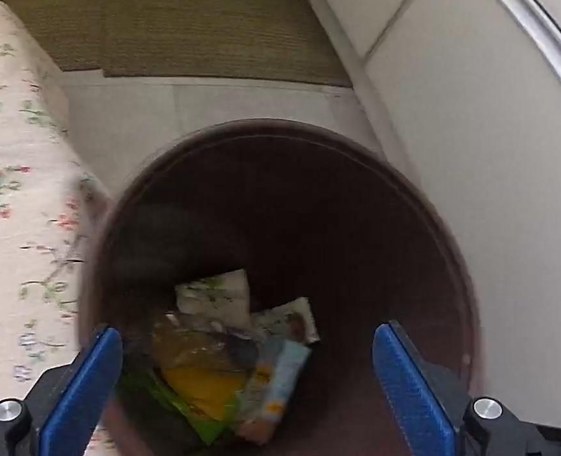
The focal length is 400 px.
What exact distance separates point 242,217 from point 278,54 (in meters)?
0.531

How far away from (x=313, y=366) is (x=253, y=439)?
4.09 inches

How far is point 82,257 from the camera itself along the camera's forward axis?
0.212 metres

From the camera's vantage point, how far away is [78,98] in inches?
21.10

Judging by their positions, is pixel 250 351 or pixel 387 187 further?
pixel 250 351

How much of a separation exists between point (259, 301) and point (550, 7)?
50.3 centimetres

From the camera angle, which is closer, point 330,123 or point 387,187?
point 387,187

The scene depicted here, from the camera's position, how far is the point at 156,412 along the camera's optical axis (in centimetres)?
39.7

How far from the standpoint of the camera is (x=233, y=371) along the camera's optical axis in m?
0.433

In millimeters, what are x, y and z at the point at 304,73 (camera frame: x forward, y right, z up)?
(739, 50, 302)

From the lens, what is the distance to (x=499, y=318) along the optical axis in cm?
46.1

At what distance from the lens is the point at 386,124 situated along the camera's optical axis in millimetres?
690

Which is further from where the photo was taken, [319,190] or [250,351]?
[250,351]

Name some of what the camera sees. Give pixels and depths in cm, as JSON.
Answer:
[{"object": "brown bin", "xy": [442, 252], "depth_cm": 27.7}]

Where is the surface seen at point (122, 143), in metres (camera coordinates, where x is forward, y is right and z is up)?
(0.533, -0.226, 0.123)

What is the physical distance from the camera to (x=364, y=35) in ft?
2.147

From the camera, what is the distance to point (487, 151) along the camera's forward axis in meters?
0.463

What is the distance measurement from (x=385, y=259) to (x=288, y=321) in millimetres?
168
